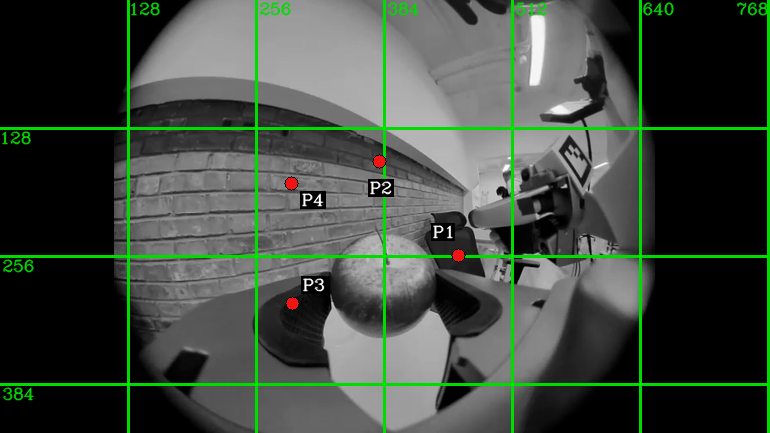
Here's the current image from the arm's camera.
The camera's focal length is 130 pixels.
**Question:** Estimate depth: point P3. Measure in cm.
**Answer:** It's roughly 4.3 cm from the lens.

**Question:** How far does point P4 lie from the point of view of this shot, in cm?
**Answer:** Approximately 32.9 cm.

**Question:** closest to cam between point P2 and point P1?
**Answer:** Point P2.

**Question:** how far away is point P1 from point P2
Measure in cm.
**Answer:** Best guess: 84.0 cm.

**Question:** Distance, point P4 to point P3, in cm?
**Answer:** Just about 39.6 cm.

